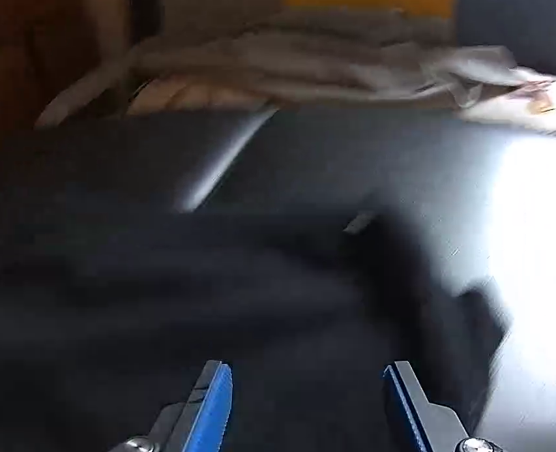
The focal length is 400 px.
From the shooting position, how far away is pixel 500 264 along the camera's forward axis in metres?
0.231

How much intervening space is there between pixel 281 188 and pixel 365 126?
12.8 centimetres

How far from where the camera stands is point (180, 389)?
18.3 centimetres

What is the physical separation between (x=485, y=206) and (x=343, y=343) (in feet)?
0.544

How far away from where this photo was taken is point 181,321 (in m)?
0.213

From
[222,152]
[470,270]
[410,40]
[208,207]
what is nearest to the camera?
[470,270]

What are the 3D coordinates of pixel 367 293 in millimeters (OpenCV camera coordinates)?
(49, 37, 215)

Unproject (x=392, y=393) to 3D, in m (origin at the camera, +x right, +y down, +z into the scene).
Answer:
(0.031, 0.046, 0.100)

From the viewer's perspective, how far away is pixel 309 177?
1.089 ft

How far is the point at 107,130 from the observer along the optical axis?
493 millimetres

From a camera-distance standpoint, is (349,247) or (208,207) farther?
(208,207)

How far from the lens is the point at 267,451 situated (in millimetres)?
157

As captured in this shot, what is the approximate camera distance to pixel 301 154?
1.193 ft

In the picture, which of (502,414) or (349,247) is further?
(349,247)

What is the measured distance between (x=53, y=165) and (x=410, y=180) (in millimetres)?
420

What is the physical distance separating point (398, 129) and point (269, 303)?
24.5cm

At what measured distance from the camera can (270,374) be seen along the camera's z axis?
187mm

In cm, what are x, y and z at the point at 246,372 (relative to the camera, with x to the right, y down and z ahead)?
(-1.6, 7.2, 18.9)

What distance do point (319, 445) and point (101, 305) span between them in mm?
157

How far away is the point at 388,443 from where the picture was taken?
0.150 metres

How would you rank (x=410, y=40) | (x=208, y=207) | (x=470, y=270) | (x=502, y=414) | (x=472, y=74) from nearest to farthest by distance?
(x=502, y=414)
(x=470, y=270)
(x=208, y=207)
(x=472, y=74)
(x=410, y=40)

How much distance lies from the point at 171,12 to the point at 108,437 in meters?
1.068
